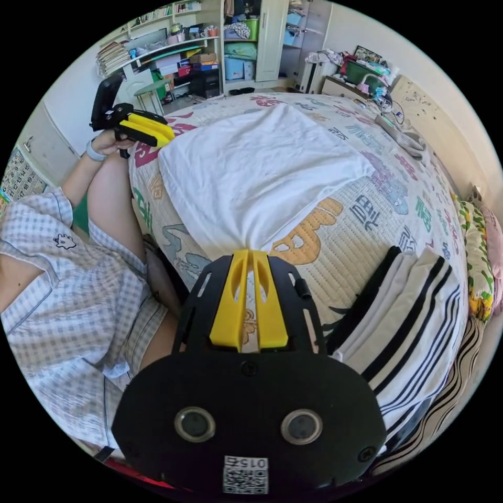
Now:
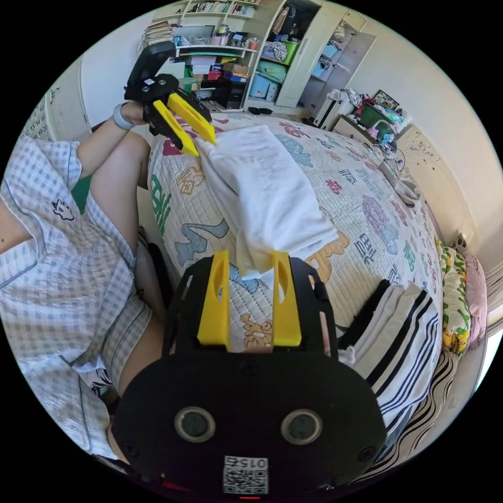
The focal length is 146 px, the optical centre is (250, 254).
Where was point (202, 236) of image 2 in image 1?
[176, 235]
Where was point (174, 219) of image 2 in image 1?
[156, 224]
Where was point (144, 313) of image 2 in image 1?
[158, 313]
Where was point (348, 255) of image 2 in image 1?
[343, 224]
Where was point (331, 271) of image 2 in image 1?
[321, 246]
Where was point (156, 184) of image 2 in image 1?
[138, 195]
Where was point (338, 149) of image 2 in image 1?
[323, 109]
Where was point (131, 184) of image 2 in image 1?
[125, 199]
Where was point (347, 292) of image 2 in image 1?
[344, 268]
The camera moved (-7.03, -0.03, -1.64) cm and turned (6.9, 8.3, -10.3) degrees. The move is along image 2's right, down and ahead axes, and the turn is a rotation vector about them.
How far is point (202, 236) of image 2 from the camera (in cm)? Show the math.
In image 1: (176, 235)
Lens distortion: too large to triangulate
Depth by eye ~ 22.2 cm
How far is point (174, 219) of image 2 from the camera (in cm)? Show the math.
In image 1: (156, 224)
Lens distortion: too large to triangulate
Depth by eye ~ 25.5 cm
